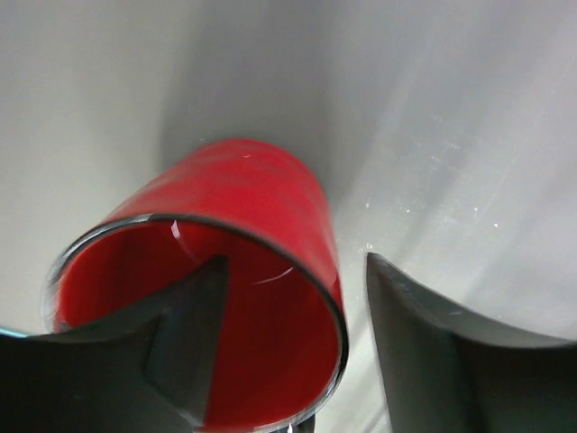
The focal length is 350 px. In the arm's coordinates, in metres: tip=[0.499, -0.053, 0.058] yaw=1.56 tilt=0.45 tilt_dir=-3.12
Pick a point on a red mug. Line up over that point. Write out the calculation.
Red mug: at (241, 200)
Where the gripper would land: (297, 229)
Gap right in the picture ≈ -0.013 m
Gap up in the picture ≈ 0.044 m
Picture right, in the arm's axes = (cos(yaw), sin(yaw)) = (cos(1.56), sin(1.56)) = (0.011, 1.000)
Picture up, in the arm's axes = (-sin(yaw), cos(yaw)) = (-1.000, 0.011)
Move = gap right × picture right + gap up × picture up = -0.013 × (0.011, 1.000) + 0.044 × (-1.000, 0.011) = (-0.044, -0.013) m
Goal = tip + move = (0.499, -0.053) + (-0.044, -0.013) = (0.455, -0.066) m
Length of the move = √((-0.044)² + (-0.013)²) = 0.046 m
Lined up before the move (within 0.02 m)? 0.046 ≥ 0.02, so no
